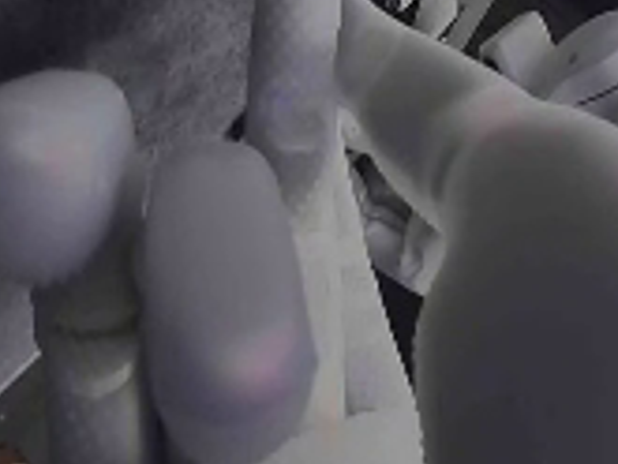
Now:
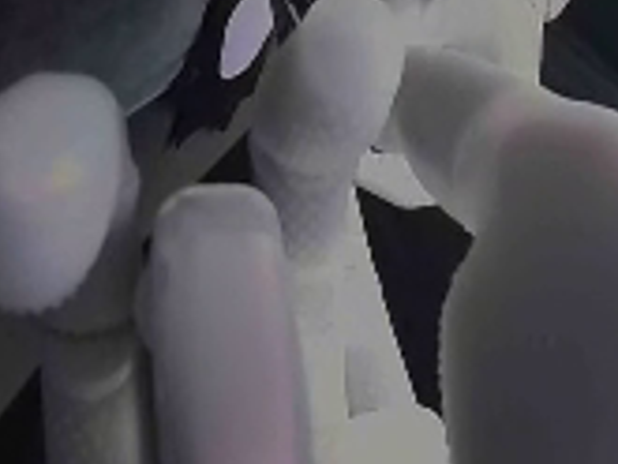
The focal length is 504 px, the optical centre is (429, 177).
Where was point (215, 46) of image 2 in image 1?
hidden
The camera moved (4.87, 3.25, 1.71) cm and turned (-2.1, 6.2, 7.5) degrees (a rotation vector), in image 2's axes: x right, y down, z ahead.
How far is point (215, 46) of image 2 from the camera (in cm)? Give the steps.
Match in image 1: hidden, so can't triangulate
Depth by eye ≈ 34.3 cm
